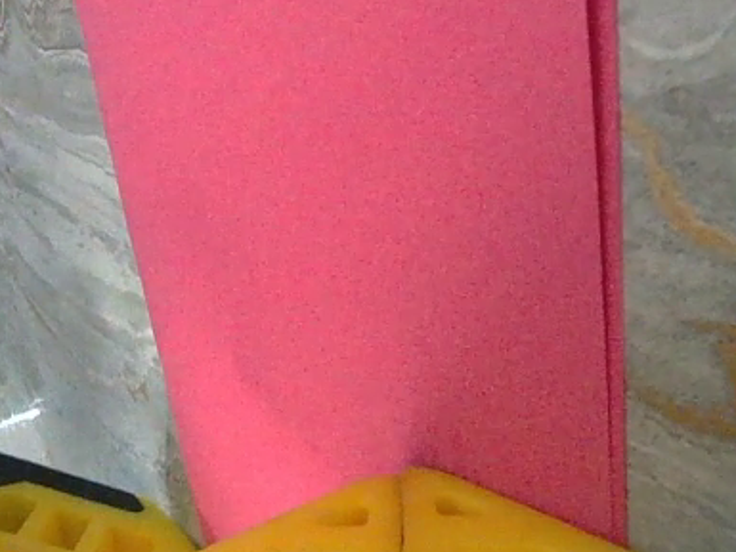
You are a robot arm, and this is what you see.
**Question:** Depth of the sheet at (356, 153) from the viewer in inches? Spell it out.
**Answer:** three inches

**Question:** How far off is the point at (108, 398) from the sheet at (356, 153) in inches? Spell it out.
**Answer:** five inches

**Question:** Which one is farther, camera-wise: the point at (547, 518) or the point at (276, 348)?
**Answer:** the point at (276, 348)

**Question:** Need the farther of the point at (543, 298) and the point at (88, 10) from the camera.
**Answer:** the point at (88, 10)

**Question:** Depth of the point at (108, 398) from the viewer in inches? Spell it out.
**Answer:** seven inches

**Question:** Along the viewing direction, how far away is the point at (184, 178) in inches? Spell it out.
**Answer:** five inches

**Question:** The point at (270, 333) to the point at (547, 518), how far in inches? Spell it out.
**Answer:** two inches

